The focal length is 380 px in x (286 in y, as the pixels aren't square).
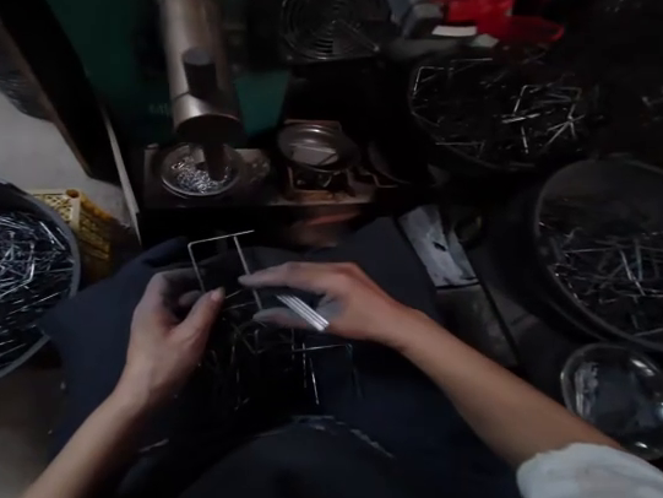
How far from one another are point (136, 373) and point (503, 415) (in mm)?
290

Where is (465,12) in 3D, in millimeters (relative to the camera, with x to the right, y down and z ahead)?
(240, -562, 668)

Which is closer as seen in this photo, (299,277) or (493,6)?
(299,277)

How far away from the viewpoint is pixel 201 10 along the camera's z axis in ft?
0.711

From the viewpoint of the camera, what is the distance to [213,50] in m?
0.208

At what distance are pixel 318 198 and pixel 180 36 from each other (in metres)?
0.645

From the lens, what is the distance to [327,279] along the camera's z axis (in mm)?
322

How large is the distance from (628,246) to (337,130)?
59.2 cm

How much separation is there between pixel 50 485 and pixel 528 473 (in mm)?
350

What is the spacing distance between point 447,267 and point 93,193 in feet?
3.018

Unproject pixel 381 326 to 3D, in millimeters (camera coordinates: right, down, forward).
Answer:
(37, 80, 333)

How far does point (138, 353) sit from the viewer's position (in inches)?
11.58

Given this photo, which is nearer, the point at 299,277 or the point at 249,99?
the point at 299,277

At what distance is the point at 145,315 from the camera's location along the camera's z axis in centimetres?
30.5

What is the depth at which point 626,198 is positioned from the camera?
31.22 inches

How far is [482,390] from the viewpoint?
0.350 m

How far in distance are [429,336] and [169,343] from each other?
0.209 meters

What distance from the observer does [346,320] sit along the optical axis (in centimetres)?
32.6

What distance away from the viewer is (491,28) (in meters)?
0.695

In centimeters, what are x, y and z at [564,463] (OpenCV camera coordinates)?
(16.2, 20.0, 33.5)

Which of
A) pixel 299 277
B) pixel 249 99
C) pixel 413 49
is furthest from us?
pixel 413 49

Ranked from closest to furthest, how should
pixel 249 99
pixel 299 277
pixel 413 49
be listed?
pixel 299 277, pixel 249 99, pixel 413 49
